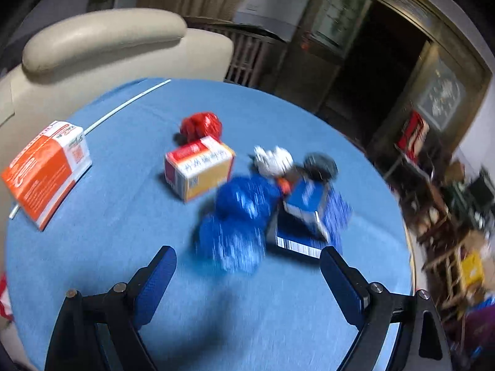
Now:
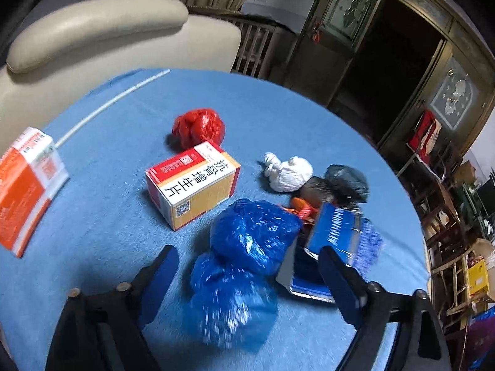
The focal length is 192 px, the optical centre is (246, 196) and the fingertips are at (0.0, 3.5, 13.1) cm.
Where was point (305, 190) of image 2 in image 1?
[287, 174]
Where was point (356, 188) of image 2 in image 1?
[326, 166]
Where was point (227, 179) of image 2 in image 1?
[226, 163]
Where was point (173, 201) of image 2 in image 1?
[187, 174]
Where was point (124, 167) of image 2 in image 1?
[139, 158]
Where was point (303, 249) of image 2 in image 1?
[283, 209]
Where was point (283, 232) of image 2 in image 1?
[268, 195]
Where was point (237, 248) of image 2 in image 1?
[234, 204]
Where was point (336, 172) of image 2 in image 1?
[310, 156]
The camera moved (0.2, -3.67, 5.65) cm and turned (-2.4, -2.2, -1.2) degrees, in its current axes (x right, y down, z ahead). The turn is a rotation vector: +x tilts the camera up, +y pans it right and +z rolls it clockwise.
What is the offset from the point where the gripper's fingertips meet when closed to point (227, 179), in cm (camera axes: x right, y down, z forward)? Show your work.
In image 1: (226, 163)
Lens distortion: small
With the camera's turn undone = (226, 163) rotated by (2.4, 2.2, 1.2) degrees = (234, 154)
Parallax in y = 154 − 179 = -25 px
Pixels from centre = 154 − 196 = -42 px
Depth = (focal length × move down − pixels from centre × move ahead) / parallax = (192 × (-3.67) − (-42) × 5.65) / (-25) = (-704.64 − (-237.3)) / (-25) = -467.34 / (-25) = 18.7 cm
Right of the camera = (x − centre x) × depth / focal length = (227 − 246) × 18.7 / 192 = -1.9 cm
Down from the camera = (y − centre y) × depth / focal length = (179 − 196) × 18.7 / 192 = -1.7 cm
Offset = (right, down, depth) − fingertips = (-1.9, -1.7, 18.7) − (0.0, 3.5, 13.1) = (-1.9, -5.2, 5.6) cm
Between the fingers? no
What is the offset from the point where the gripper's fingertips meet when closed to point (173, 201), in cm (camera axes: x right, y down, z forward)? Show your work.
In image 1: (187, 174)
Lens distortion: small
With the camera's turn undone = (187, 174) rotated by (2.4, 2.2, 1.2) degrees = (195, 165)
Parallax in y = 165 − 201 = -36 px
Pixels from centre = 165 − 196 = -31 px
Depth = (focal length × move down − pixels from centre × move ahead) / parallax = (192 × (-3.67) − (-31) × 5.65) / (-36) = (-704.64 − (-175.15)) / (-36) = -529.49 / (-36) = 14.7 cm
Right of the camera ≈ -5.9 cm
Down from the camera ≈ 0.5 cm
Offset = (right, down, depth) − fingertips = (-5.9, 0.5, 14.7) − (0.0, 3.5, 13.1) = (-5.9, -3.0, 1.6) cm
Between the fingers? no
